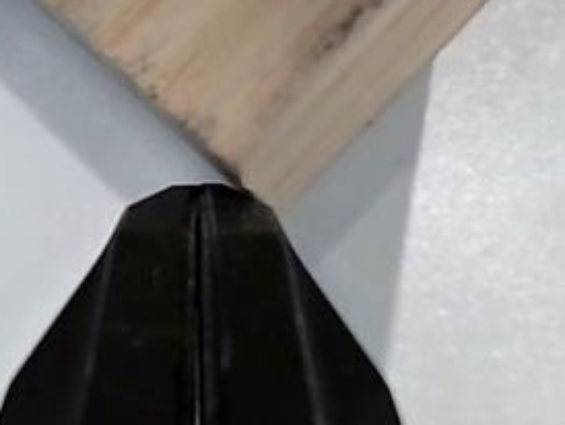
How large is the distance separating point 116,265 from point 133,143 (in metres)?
0.041

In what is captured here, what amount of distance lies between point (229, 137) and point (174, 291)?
0.083 feet

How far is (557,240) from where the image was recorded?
100 mm

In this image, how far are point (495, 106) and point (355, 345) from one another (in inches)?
2.16

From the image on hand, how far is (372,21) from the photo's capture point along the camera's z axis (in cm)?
8.6

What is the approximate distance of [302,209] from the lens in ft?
0.336

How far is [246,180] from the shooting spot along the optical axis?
87mm

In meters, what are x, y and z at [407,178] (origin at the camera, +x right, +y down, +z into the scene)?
(0.020, -0.006, 0.103)

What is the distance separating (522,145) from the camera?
10.3 cm

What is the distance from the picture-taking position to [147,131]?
10.9cm

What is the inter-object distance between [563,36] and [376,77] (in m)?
0.033

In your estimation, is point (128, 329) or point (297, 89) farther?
point (297, 89)

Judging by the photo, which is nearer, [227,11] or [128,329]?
[128,329]

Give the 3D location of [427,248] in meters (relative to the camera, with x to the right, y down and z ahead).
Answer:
(0.022, 0.005, 0.101)

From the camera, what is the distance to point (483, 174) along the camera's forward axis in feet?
0.336

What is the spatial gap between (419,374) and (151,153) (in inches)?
2.21

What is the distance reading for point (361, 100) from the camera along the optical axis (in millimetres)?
97

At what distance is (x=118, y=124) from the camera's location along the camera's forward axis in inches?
4.33

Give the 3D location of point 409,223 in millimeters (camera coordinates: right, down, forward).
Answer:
(20, 2, 101)

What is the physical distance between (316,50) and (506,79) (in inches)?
1.44
